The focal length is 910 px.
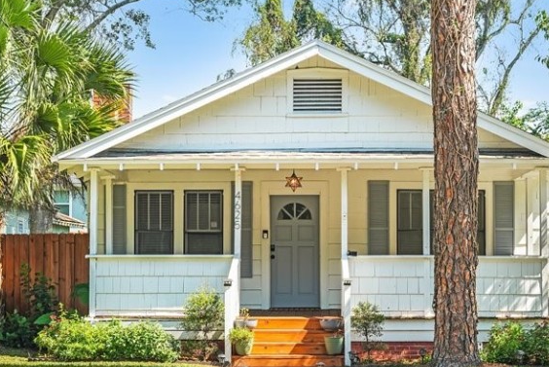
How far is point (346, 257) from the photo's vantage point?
15.3 m

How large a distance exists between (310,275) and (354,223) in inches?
54.1

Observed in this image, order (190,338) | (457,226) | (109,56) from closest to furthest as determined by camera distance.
1. (457,226)
2. (190,338)
3. (109,56)

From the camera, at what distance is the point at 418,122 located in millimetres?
16789

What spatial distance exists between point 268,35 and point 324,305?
19.6m

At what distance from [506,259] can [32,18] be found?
30.9 ft

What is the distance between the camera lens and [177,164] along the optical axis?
15.9m

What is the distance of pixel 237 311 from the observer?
15.6 m

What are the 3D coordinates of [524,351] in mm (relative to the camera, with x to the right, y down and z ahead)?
(3834, 2579, 13628)

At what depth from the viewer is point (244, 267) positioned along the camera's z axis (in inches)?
686

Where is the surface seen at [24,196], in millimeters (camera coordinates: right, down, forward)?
(-4184, 225, 15476)

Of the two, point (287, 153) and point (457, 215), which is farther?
point (287, 153)

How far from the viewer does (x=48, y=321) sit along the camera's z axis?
16.1m

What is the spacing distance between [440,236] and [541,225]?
14.8ft

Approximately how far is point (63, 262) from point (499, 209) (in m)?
8.40

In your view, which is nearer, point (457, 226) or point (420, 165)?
point (457, 226)

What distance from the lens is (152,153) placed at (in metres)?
16.5

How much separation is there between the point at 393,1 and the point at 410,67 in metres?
2.74

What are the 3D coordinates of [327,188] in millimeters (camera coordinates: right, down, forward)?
(1044, 100, 17832)

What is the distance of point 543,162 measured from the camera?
50.8ft

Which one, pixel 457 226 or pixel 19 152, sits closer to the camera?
pixel 457 226

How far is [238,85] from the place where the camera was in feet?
54.4

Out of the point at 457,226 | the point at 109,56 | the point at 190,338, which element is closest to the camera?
the point at 457,226
